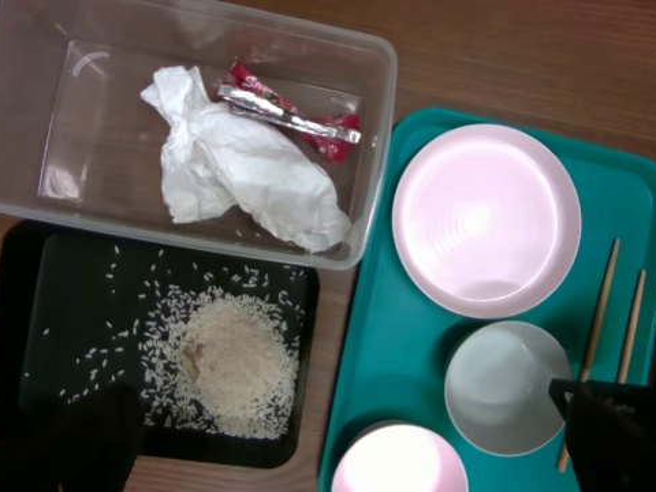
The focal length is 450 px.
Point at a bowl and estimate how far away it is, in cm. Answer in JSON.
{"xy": [509, 360], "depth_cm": 43.4}
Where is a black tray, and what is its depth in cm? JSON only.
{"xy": [56, 298], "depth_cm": 40.6}
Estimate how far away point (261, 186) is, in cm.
39.9
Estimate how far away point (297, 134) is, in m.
0.428
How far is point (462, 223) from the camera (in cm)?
44.1
